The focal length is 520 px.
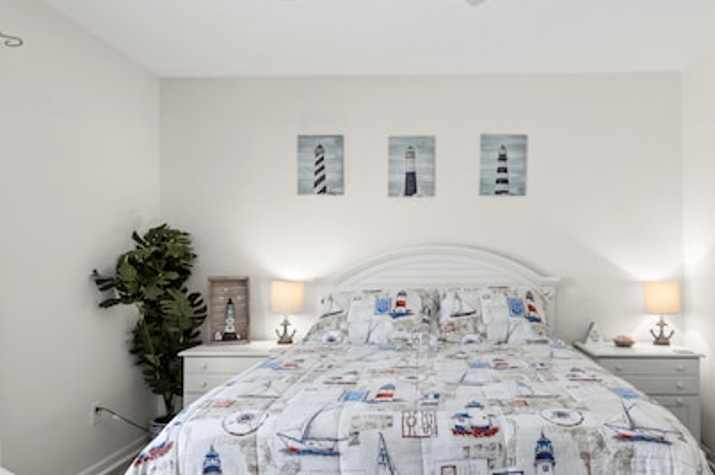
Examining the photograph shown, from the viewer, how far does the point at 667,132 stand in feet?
11.7

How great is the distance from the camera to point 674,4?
8.71 feet

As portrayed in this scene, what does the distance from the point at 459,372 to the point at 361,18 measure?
79.7 inches

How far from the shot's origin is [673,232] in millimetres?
3499

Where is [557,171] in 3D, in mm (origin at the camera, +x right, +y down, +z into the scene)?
(1491, -482, 3679)

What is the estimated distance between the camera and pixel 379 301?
3417 millimetres

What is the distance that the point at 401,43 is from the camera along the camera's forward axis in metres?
3.31

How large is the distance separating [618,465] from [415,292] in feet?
6.69

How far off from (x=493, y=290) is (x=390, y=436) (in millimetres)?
1933

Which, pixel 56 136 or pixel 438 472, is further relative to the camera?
pixel 56 136

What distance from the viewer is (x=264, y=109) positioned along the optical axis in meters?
4.08

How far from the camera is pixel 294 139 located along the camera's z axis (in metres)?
4.02

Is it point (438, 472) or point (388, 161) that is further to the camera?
point (388, 161)

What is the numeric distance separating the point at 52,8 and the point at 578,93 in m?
3.33

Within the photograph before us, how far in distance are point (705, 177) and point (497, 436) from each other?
8.78 ft

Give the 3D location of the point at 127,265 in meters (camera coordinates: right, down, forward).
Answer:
(-1.40, 0.19, 3.43)

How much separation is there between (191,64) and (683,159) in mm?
3606

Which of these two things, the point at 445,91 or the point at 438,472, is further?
the point at 445,91

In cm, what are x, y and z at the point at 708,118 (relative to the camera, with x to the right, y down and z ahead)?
(232, -79, 317)

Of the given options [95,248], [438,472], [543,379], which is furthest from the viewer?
[95,248]

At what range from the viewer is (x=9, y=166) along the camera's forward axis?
2805 millimetres

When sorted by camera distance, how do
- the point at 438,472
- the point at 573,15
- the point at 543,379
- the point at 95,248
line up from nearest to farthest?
the point at 438,472
the point at 543,379
the point at 573,15
the point at 95,248

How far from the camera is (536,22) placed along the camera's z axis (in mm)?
2923
